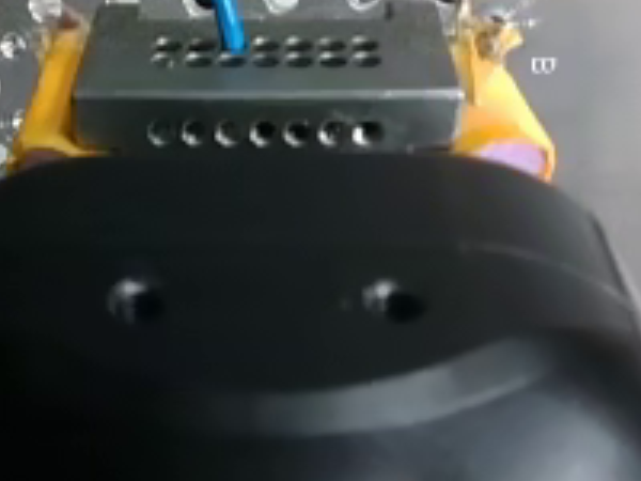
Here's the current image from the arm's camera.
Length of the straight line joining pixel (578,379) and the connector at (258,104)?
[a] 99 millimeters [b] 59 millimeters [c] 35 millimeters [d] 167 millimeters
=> b
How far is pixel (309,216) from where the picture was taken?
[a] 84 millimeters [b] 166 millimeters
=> a
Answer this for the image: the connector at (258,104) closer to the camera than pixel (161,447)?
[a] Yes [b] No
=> b
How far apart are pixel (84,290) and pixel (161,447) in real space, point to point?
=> 16 millimeters
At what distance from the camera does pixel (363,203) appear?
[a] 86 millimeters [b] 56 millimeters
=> a
